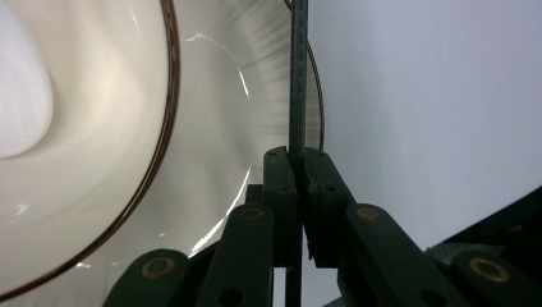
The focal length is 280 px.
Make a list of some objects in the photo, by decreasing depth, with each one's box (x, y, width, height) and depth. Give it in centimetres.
1. white plate: [8, 0, 314, 306], 12.7 cm
2. white plastic spoon: [0, 0, 52, 159], 8.9 cm

